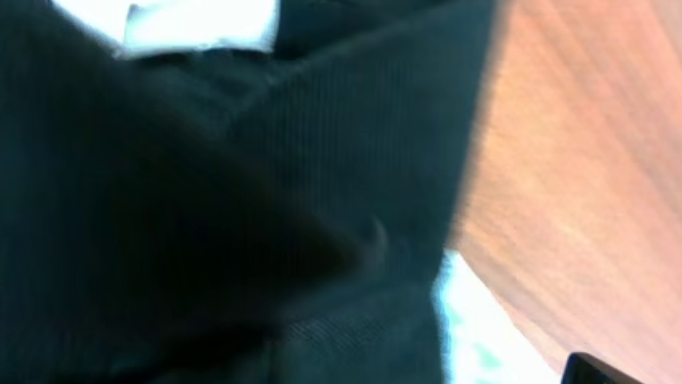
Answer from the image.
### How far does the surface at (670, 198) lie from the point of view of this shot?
0.392 m.

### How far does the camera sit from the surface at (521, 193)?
0.290 m.

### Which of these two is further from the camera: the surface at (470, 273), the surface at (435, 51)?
The surface at (470, 273).

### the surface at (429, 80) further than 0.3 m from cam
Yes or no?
No.

